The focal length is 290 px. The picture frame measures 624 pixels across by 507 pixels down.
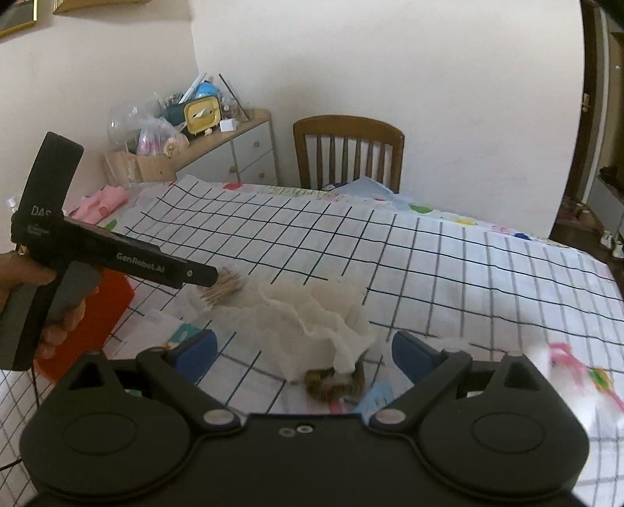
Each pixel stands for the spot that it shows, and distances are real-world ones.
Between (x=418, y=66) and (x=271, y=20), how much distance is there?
0.594 meters

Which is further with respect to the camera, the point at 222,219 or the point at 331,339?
the point at 222,219

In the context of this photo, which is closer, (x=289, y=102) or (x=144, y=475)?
(x=144, y=475)

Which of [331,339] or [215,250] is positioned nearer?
[331,339]

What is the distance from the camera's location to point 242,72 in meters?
1.018

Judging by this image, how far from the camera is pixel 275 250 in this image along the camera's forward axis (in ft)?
1.353

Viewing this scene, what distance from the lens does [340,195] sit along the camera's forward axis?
20.59 inches

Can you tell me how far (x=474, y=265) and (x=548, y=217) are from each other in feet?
3.316

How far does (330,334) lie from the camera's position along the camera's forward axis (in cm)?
24.5

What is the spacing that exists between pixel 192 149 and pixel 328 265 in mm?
704

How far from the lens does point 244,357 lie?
0.278 m

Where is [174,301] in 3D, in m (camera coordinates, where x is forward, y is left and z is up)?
(0.349, 0.173, -0.046)

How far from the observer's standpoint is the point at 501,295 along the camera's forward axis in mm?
304

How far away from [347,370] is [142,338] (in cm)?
21.9

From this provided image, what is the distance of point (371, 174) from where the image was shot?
1037 millimetres

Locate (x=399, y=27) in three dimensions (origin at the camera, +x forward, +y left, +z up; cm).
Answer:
(71.9, -32.0, 83.4)

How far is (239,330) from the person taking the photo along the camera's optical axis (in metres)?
0.303

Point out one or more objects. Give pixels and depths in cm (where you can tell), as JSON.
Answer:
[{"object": "towel", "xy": [312, 316], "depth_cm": 27.0}, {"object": "brown scrunchie", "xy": [335, 389], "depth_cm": 22.7}, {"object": "white plush", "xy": [564, 371]}]
